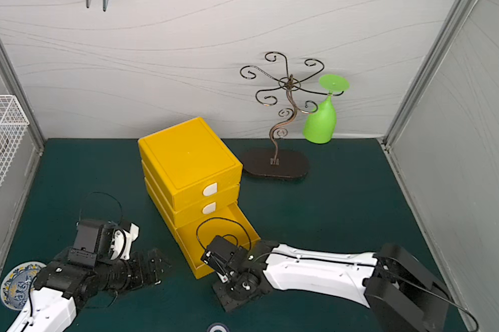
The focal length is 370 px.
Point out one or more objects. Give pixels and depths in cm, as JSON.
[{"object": "bronze scrollwork cup stand", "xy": [271, 163], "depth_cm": 115.8}, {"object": "green plastic wine glass", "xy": [319, 126], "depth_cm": 97.6}]
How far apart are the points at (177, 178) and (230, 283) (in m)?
0.263
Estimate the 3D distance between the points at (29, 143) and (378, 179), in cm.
113.6
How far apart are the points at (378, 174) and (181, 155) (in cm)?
66.2
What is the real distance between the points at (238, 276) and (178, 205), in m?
0.261
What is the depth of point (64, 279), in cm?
56.2
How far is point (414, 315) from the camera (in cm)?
46.9
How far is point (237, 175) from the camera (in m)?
0.902
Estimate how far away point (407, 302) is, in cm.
47.1
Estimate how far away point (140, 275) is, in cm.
69.4
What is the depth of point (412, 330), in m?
0.458
